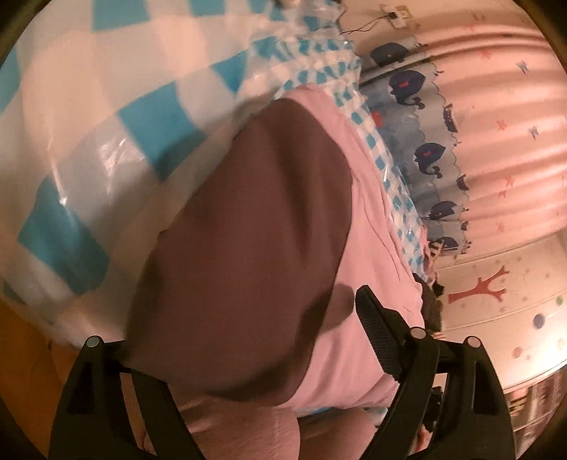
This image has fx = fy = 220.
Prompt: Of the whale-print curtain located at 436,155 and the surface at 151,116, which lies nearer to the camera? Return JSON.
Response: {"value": "surface at 151,116"}

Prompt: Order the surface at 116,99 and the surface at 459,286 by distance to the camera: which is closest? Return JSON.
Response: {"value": "surface at 116,99"}

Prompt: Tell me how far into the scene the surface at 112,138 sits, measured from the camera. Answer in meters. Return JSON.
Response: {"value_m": 0.084}

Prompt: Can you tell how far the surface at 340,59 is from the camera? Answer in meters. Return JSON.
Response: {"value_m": 0.557}

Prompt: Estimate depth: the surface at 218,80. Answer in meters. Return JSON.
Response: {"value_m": 0.139}

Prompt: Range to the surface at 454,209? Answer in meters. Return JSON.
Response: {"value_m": 1.171}

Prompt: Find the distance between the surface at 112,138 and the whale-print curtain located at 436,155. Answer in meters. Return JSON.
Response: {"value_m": 1.422}

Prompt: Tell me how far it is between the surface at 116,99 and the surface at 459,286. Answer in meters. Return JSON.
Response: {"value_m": 2.277}

